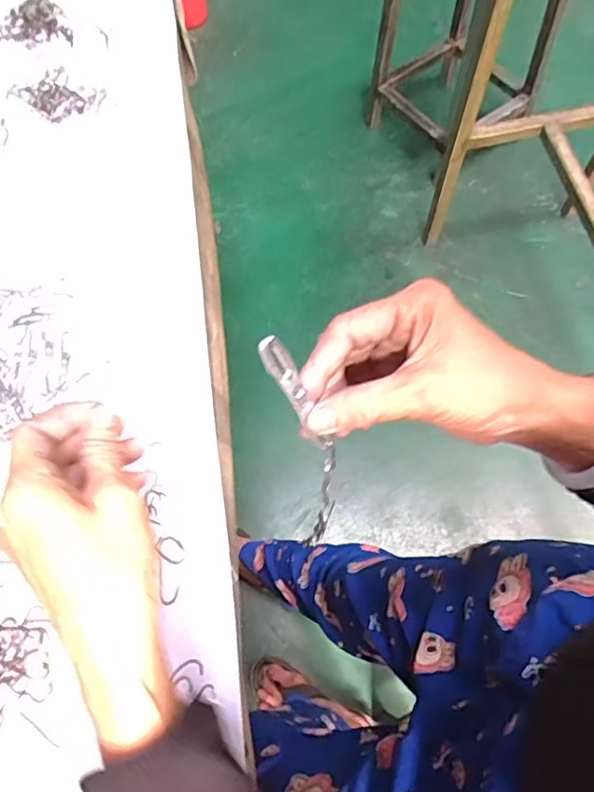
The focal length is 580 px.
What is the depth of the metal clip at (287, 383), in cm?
26.2
